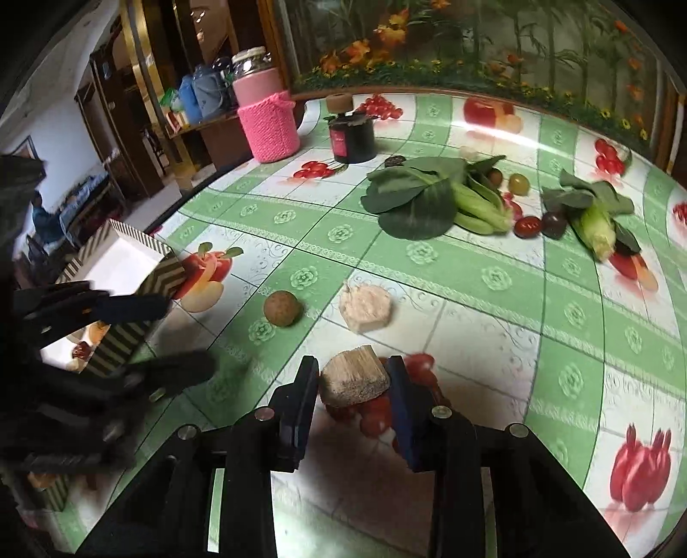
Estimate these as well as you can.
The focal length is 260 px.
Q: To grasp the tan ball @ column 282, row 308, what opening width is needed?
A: About 2.2 cm
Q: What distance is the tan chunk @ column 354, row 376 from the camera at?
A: About 9.9 cm
